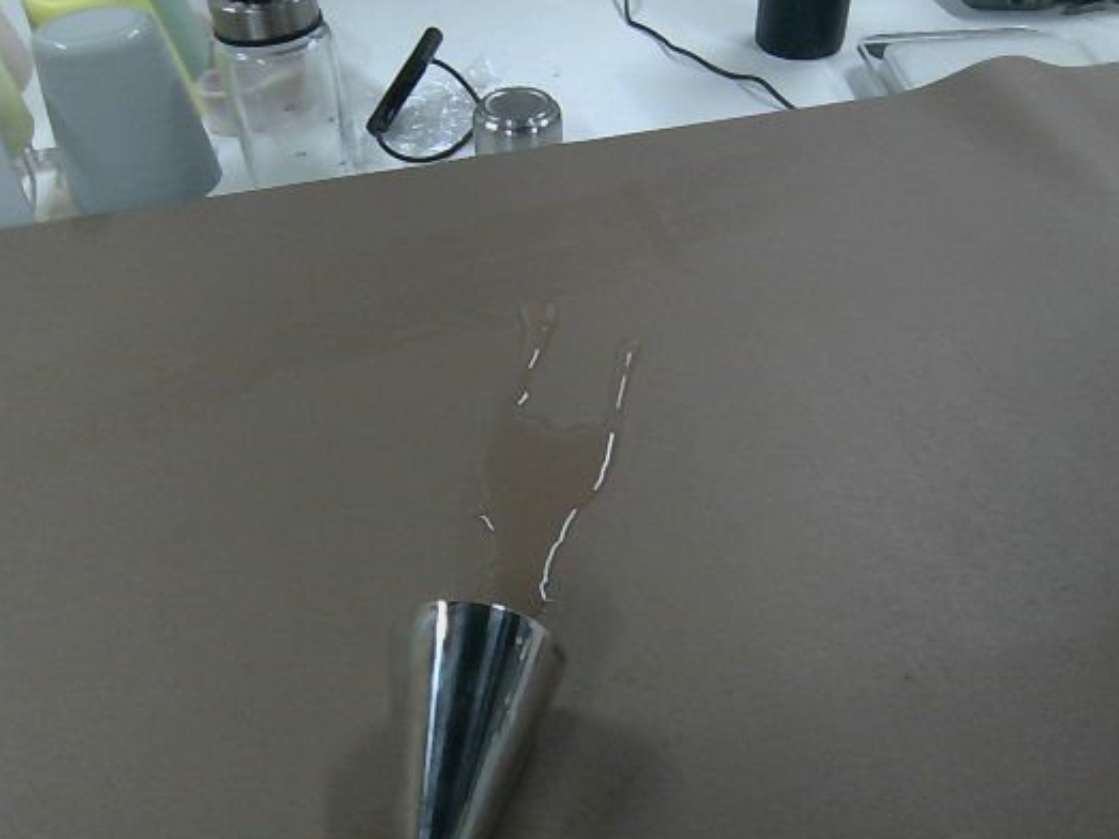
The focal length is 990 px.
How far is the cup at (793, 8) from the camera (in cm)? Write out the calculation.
Real span ≈ 6.8 cm
Opposite edges: (758, 8), (848, 8)
Span in the image = 848 - 758 = 90 px
Depth = focal length * real span / span in the image = 990 * 6.8 / 90 = 74.8 cm
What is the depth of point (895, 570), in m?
0.305
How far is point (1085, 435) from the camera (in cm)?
34.3
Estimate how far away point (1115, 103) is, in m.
0.502
